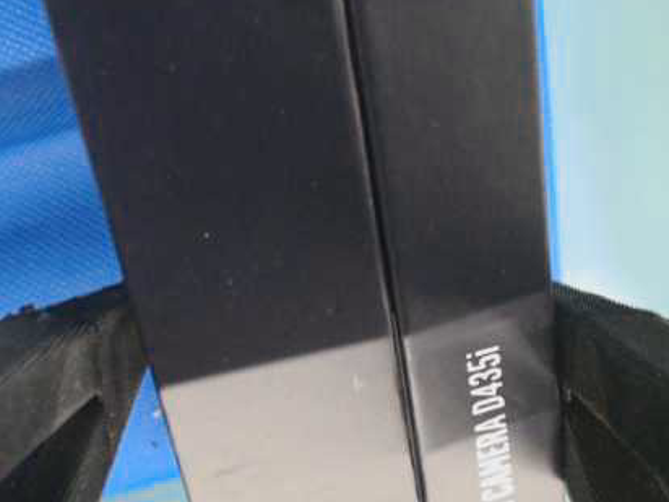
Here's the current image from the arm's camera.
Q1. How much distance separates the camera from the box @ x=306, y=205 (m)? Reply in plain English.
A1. The z-distance from the camera to the box @ x=306, y=205 is 0.119 metres.

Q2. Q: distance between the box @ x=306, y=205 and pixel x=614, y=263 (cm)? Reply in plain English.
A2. The Euclidean distance from the box @ x=306, y=205 to pixel x=614, y=263 measures 14.1 centimetres.

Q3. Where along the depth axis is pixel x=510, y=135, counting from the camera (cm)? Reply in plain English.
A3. The camera is separated from pixel x=510, y=135 by 12.0 centimetres.

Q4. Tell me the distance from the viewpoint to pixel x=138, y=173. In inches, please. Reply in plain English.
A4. Pixel x=138, y=173 has a depth from the camera of 4.5 inches.

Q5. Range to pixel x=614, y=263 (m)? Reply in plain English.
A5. From the viewpoint of this photo, pixel x=614, y=263 is 0.242 metres away.

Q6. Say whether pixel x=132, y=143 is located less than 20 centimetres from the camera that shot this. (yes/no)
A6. Yes

